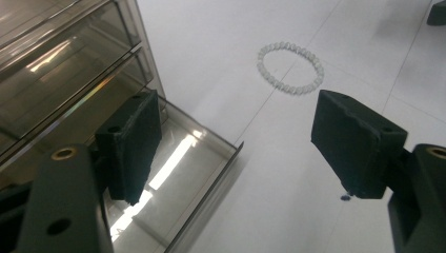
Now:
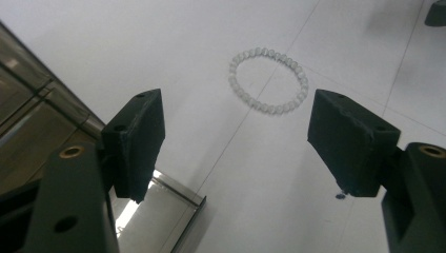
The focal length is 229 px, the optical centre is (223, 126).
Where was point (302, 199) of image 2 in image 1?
[317, 161]
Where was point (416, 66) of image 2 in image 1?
[417, 65]
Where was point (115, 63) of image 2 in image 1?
[162, 47]
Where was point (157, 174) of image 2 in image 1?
[197, 133]
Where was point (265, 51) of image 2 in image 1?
[288, 44]
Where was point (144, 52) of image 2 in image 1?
[187, 40]
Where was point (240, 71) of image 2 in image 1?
[266, 59]
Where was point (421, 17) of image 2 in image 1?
[423, 26]
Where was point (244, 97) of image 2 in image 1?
[270, 79]
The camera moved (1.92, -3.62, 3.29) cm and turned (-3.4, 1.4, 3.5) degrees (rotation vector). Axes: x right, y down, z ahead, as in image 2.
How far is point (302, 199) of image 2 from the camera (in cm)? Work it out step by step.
In image 1: (317, 161)
Lens distortion: small
Without the rotation = (317, 161) rotated by (3.4, -1.4, -3.5) degrees = (311, 141)
Shift in y = 141 − 199 = -58 px
Pixels from centre = 141 − 126 = 15 px
Depth = (focal length × move down − pixels from centre × move ahead) / shift = (229 × (-3.62) − 15 × 3.29) / (-58) = (-828.98 − 49.35) / (-58) = -878.33 / (-58) = 15.1 cm
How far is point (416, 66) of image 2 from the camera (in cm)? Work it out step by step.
In image 1: (417, 65)
Lens distortion: small
Without the rotation = (417, 65) rotated by (3.4, -1.4, -3.5) degrees = (407, 40)
Shift in y = 40 − 66 = -26 px
Pixels from centre = 40 − 126 = -86 px
Depth = (focal length × move down − pixels from centre × move ahead) / shift = (229 × (-3.62) − (-86) × 3.29) / (-26) = (-828.98 − (-282.94)) / (-26) = -546.04 / (-26) = 21.0 cm
